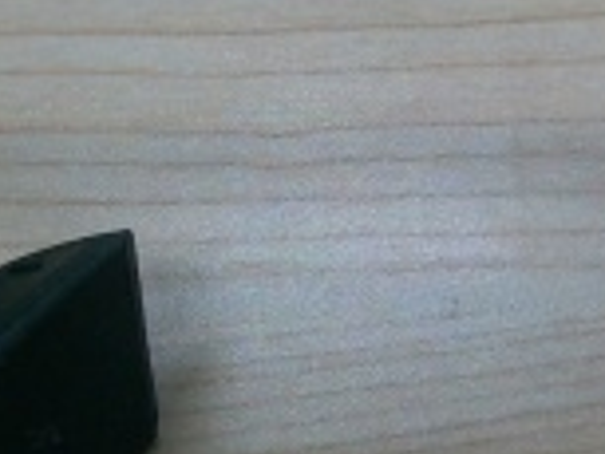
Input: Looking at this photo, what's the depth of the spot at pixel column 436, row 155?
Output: 0.149 meters
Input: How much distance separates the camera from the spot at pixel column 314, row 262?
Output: 0.146 meters
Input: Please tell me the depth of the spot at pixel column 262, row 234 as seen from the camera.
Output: 0.150 meters
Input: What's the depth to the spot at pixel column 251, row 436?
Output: 0.137 meters
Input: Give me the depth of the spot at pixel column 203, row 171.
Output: 0.157 meters
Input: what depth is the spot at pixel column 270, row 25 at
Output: 0.166 meters
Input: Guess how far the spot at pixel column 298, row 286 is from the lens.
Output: 0.145 meters
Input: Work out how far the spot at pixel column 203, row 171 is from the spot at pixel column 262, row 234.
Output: 0.016 meters
